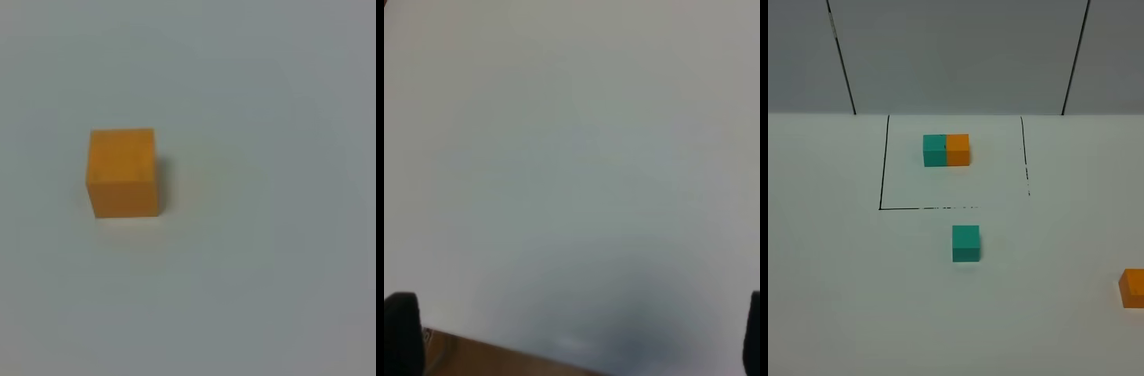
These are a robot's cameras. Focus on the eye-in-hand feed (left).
Q: Give the distance from the end effector fingertips to the orange cube at [124, 173].
A: Around 28.6cm.
